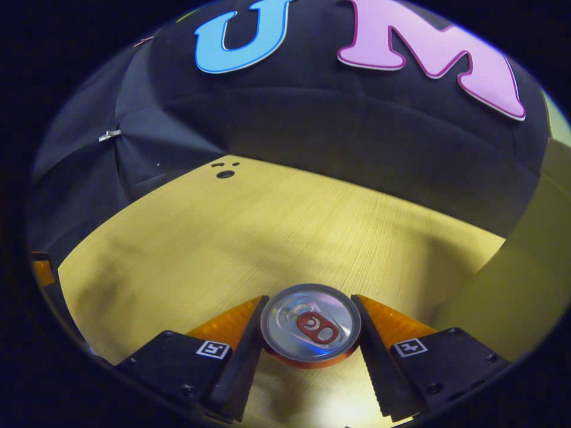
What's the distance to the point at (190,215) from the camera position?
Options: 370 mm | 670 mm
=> 370 mm
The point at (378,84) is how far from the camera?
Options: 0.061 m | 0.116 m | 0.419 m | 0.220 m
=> 0.220 m
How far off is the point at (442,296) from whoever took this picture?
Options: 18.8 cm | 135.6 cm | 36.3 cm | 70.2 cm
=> 18.8 cm
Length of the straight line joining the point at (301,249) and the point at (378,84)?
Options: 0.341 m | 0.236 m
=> 0.341 m
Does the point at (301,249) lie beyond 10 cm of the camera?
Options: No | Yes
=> Yes
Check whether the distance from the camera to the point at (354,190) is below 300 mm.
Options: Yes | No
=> No
